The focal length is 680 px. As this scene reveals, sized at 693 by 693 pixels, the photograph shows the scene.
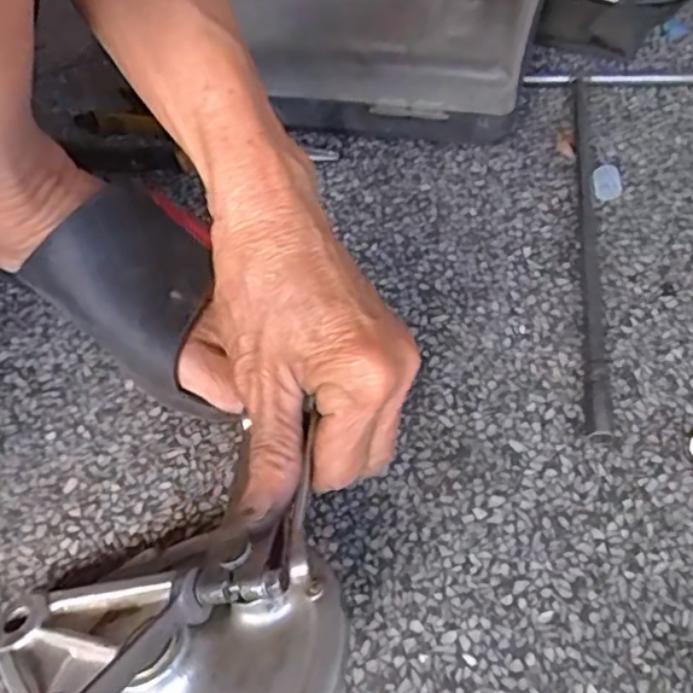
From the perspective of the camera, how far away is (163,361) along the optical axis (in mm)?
349

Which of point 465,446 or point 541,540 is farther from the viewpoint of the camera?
point 465,446

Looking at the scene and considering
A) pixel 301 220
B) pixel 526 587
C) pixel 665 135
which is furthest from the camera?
pixel 665 135

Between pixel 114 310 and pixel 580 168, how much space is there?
296 millimetres

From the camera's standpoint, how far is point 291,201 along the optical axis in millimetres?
267

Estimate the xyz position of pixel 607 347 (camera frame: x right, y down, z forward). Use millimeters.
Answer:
(142, 1, 360)

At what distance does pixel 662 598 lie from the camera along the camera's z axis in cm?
28.2

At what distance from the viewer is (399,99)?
1.435 ft

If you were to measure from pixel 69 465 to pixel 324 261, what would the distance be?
7.62 inches

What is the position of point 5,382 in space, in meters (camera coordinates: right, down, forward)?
(-0.190, 0.022, 0.405)

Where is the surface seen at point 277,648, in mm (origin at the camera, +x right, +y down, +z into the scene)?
(-25, 110, 244)

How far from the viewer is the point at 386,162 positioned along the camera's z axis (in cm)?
47.4

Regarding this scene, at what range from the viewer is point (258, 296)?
9.96 inches

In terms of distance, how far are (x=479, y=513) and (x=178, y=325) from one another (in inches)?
6.88

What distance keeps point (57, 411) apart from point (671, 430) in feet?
1.067

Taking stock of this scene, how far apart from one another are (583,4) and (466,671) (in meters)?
0.494

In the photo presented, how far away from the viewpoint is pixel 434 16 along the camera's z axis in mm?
445

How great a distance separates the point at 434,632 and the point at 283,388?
0.420 feet

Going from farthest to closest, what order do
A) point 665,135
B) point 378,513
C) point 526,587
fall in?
point 665,135 → point 378,513 → point 526,587

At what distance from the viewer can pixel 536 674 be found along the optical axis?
0.272 metres

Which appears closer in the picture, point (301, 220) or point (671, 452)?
point (301, 220)

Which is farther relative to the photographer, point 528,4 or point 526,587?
point 528,4

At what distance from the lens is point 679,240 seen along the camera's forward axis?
0.400 metres
